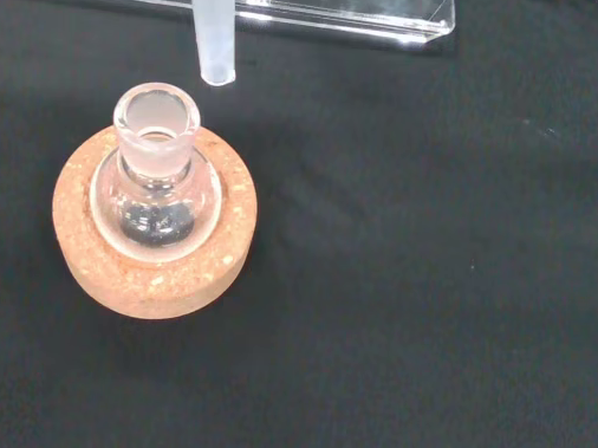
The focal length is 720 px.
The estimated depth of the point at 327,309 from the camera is 12.0 inches.
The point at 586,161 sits 14.1 inches from the camera.
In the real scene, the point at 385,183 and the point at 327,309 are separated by 2.7 inches, point to point.
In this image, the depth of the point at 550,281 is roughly 12.9 inches.
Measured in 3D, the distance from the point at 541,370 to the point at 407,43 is 6.7 inches.
